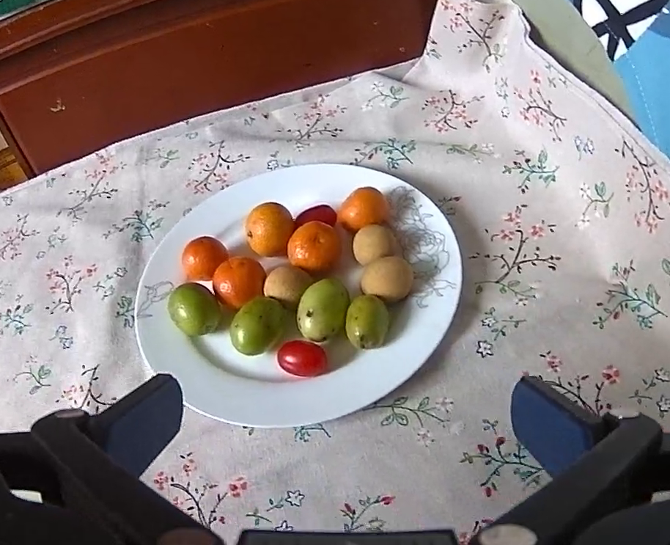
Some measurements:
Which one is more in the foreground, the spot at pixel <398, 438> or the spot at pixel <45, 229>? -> spot at pixel <398, 438>
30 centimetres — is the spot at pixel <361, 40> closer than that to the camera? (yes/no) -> No
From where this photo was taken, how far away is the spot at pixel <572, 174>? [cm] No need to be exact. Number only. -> 34
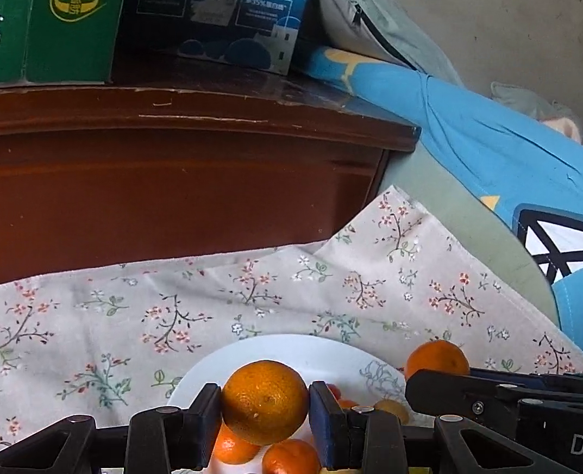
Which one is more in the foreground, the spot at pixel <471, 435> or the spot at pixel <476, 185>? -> spot at pixel <471, 435>
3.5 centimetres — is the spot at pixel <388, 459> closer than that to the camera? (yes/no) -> No
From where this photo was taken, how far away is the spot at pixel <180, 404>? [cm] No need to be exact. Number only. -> 22
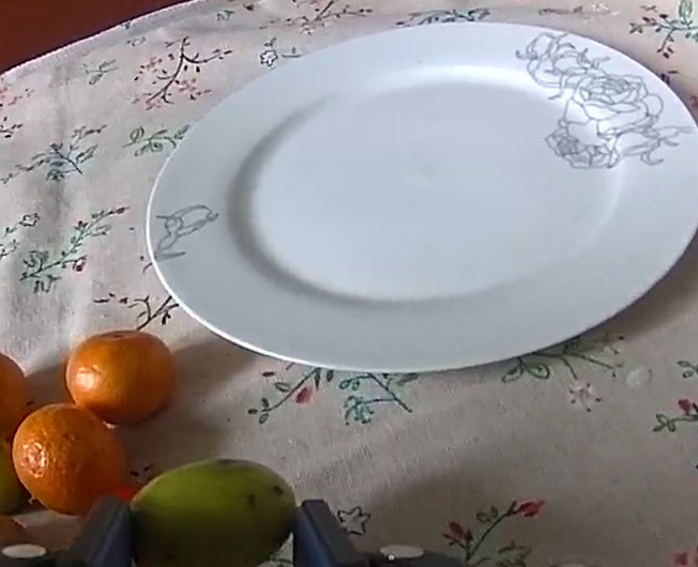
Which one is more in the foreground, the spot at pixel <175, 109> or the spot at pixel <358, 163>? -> spot at pixel <358, 163>
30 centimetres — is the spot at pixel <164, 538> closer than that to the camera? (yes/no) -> Yes
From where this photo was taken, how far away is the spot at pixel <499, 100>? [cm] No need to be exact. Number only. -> 32
